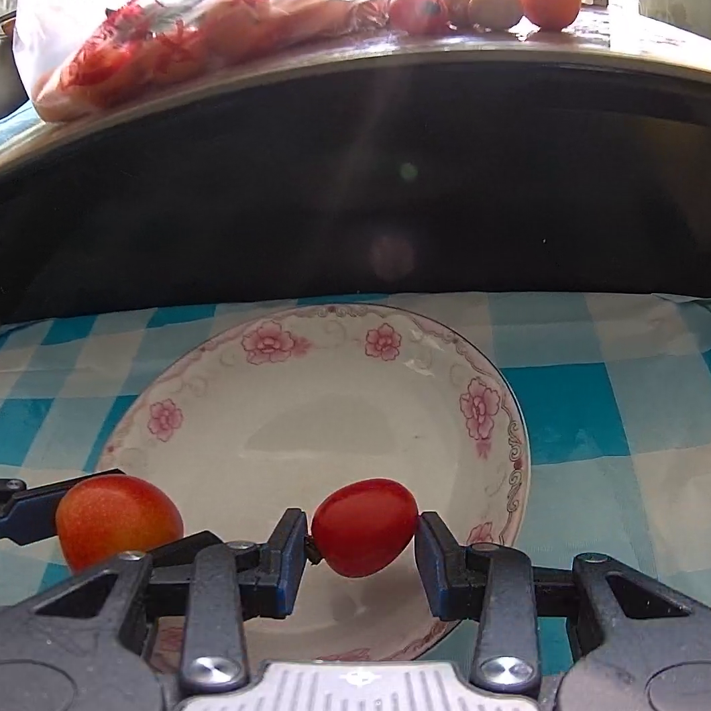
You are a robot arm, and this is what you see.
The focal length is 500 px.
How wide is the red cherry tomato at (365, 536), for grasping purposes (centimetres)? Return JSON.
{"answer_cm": 3.0}
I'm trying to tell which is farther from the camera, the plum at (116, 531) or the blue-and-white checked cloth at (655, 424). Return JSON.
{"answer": "blue-and-white checked cloth"}
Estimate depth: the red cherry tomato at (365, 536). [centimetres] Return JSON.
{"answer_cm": 12.9}
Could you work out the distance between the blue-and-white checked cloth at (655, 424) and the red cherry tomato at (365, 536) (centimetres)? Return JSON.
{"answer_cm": 14.0}
